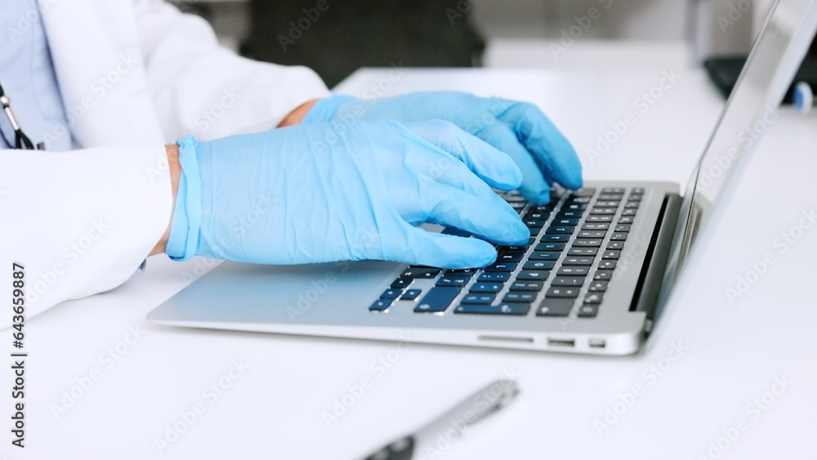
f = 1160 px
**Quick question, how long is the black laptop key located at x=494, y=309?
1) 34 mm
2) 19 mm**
1

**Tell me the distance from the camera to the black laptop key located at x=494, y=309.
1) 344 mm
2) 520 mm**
2

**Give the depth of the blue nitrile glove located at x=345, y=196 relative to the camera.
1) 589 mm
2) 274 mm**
1

